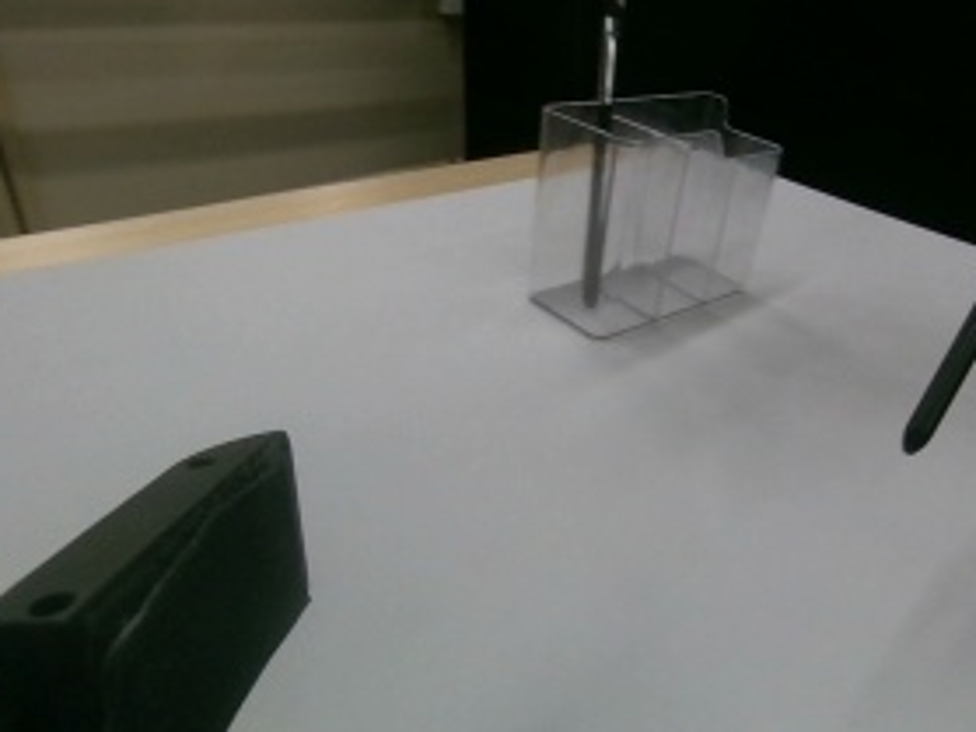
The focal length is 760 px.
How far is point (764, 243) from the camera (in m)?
0.529
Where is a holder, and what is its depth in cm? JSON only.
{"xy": [655, 176], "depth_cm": 34.7}
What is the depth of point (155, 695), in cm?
6.2
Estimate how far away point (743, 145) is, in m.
0.423
